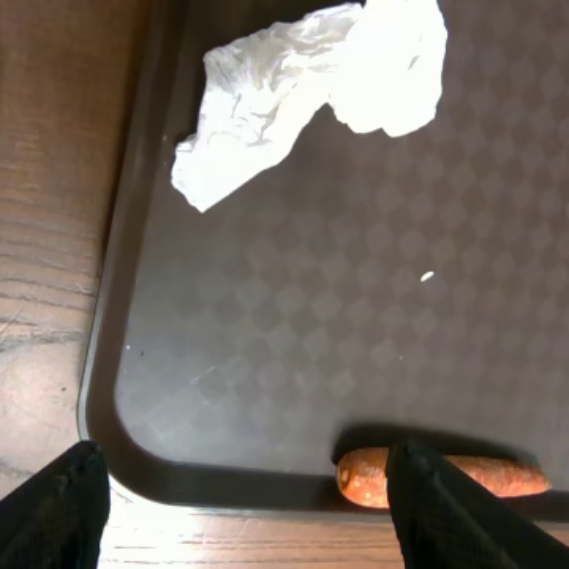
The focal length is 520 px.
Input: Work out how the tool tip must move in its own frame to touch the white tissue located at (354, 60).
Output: You'd move 1.5 inches to the right, 2.5 inches up and 4.9 inches forward.
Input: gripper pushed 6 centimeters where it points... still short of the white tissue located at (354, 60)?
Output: yep
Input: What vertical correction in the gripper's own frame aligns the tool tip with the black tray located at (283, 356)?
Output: The gripper's vertical error to the black tray located at (283, 356), expressed in its own frame, is 2.3 inches down.
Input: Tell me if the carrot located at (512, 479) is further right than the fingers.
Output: yep
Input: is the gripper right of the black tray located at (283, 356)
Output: nope
